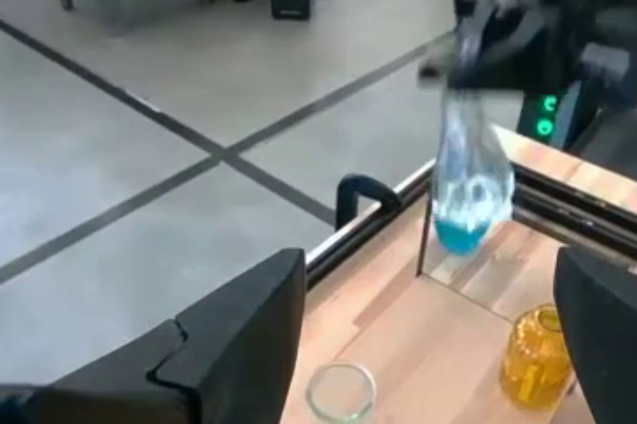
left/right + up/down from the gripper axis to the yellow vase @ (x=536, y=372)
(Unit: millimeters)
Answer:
Right by 122 mm / down by 280 mm.
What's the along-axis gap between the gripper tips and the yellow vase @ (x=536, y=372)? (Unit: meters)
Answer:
Around 0.317 m.
